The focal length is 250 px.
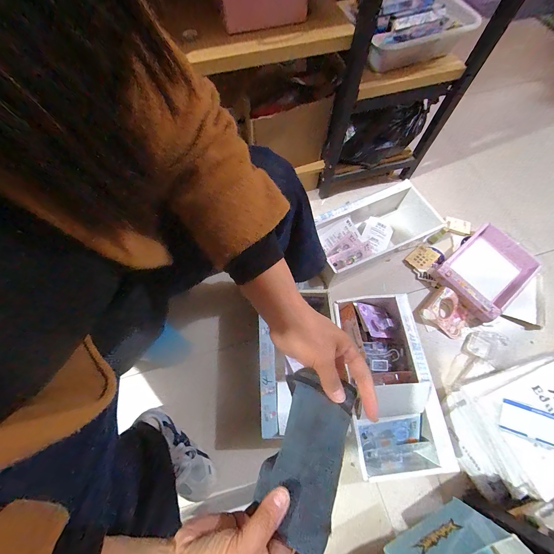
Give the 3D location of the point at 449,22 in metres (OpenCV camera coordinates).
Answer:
(0.410, -0.605, 0.598)

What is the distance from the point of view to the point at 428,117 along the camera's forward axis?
0.789 m

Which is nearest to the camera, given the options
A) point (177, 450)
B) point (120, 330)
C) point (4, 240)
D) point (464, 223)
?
point (4, 240)

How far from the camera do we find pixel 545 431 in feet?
1.666

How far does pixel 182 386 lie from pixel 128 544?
507 mm

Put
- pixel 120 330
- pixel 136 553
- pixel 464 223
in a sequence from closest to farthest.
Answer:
1. pixel 136 553
2. pixel 120 330
3. pixel 464 223

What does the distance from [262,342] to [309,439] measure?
1.173ft

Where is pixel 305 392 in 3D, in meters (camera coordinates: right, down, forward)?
(0.032, 0.129, 0.282)

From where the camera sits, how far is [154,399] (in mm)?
666

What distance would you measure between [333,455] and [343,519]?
1.572ft

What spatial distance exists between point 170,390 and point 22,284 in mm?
489

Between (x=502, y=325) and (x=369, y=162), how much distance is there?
0.628 metres

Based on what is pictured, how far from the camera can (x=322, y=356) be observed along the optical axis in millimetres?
263

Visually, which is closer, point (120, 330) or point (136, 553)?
point (136, 553)

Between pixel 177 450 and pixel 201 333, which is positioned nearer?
pixel 177 450

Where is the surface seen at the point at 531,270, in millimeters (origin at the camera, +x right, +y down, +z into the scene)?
(794, -20, 787)

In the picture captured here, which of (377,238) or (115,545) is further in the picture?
(377,238)

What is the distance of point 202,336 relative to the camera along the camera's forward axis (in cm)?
74.1

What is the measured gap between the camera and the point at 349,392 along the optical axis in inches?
11.09

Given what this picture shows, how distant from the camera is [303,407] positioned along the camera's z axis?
0.277 metres

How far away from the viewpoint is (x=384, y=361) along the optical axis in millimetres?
617

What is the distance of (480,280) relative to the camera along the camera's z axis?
0.847 m

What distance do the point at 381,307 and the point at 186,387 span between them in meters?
0.586
